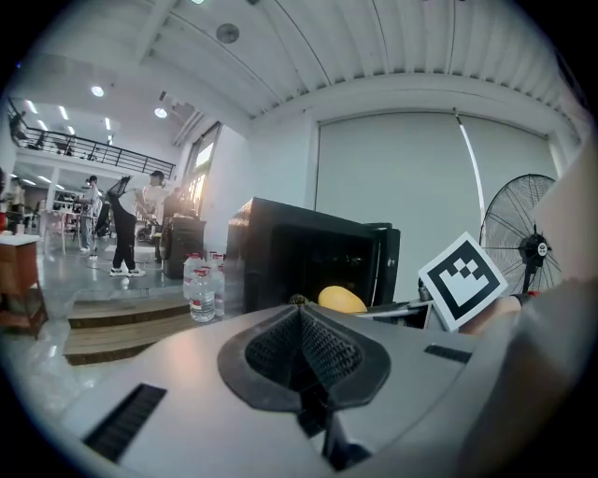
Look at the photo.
Find the mango. Give the pixel, then the depth in feet. It may not be in the frame, in which case answer missing. Answer: (342,300), 0.7ft
